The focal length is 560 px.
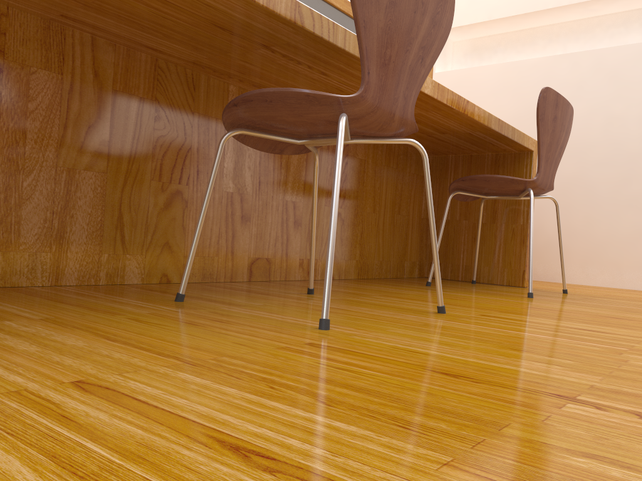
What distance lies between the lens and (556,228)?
115 inches

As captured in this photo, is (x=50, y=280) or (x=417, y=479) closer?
(x=417, y=479)

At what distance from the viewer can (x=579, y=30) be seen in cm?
310

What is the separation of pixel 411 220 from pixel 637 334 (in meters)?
1.41

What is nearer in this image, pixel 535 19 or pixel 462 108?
pixel 462 108

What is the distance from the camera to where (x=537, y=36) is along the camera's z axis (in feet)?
10.6

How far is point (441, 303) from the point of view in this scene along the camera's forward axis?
117 centimetres

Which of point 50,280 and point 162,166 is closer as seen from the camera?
point 50,280

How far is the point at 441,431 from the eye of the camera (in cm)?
42

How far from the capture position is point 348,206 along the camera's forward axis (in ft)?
6.68

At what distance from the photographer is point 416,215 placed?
8.02 feet

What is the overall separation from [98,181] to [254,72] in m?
0.48

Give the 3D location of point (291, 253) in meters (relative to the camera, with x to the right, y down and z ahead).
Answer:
(-0.09, 0.04, 1.80)

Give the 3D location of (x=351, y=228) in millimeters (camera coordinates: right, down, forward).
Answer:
(113, -43, 2058)

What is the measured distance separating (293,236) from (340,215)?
265mm

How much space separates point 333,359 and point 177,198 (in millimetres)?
917

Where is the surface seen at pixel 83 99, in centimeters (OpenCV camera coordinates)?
(-52, -31, 123)

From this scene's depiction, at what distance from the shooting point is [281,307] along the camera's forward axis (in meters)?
1.10

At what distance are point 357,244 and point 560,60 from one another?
1718 millimetres

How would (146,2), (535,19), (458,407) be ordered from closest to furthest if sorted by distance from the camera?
1. (458,407)
2. (146,2)
3. (535,19)

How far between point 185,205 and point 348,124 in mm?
603

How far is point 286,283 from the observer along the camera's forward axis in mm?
1688

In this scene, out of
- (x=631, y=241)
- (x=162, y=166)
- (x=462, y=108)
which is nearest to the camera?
(x=162, y=166)
